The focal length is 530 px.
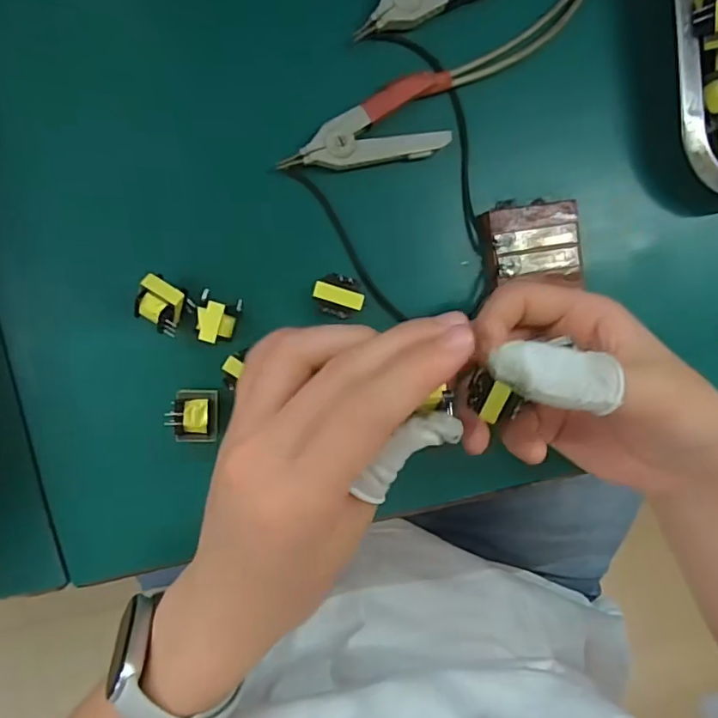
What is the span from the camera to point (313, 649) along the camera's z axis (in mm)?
365

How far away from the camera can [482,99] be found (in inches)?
10.96

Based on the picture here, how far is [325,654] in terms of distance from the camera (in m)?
0.362

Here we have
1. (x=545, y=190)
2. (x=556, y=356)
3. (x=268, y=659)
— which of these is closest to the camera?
(x=556, y=356)

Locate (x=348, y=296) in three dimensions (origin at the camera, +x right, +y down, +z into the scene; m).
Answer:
(-0.005, -0.031, 0.261)

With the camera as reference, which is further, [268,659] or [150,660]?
[268,659]

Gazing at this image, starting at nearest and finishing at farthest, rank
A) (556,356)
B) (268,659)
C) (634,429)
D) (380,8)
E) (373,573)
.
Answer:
(556,356), (634,429), (380,8), (268,659), (373,573)

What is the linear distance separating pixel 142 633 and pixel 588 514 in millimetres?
353

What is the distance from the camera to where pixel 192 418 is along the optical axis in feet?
0.842

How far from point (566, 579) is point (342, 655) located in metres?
0.211

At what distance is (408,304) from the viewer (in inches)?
11.22

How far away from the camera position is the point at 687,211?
0.300 m

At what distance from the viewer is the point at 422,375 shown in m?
0.169

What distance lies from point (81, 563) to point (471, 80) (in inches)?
12.88

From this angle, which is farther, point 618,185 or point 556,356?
point 618,185

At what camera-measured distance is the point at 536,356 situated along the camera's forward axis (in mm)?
194

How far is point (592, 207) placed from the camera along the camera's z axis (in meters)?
0.291

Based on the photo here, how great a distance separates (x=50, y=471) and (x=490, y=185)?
27.7 centimetres

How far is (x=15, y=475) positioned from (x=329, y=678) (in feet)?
0.762

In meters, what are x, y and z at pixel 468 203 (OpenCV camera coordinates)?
(0.059, -0.083, 0.282)

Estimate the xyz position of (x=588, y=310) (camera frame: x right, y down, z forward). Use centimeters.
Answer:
(10.2, -2.2, 23.5)

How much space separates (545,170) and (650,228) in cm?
7.0

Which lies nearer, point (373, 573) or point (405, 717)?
point (405, 717)
